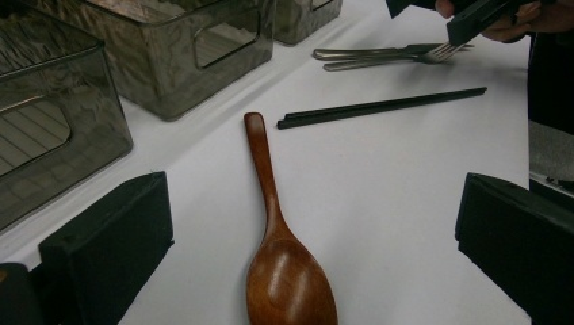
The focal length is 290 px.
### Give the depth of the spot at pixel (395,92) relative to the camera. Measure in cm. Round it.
Approx. 30 cm

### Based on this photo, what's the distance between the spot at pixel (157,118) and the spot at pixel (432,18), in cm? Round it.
Approx. 45 cm

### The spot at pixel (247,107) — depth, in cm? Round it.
Approx. 26 cm

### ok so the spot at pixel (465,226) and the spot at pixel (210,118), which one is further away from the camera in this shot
The spot at pixel (210,118)

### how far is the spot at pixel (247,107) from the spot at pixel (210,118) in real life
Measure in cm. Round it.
Approx. 3 cm

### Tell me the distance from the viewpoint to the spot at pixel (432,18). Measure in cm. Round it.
Approx. 46 cm

